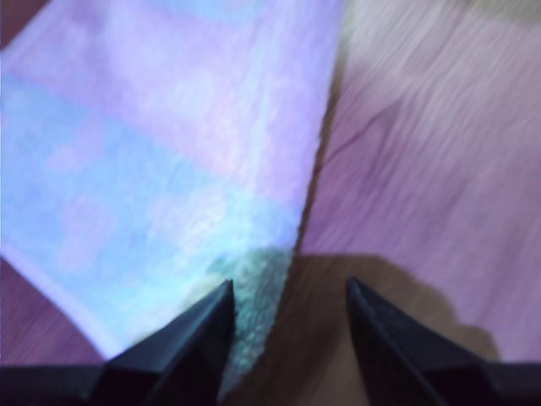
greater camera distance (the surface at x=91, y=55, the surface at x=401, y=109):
surface at x=91, y=55
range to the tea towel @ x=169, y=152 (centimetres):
18.1
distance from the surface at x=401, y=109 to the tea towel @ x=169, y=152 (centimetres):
10.7
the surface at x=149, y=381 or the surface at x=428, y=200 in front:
surface at x=149, y=381
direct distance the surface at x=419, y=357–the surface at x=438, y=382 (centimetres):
1.1
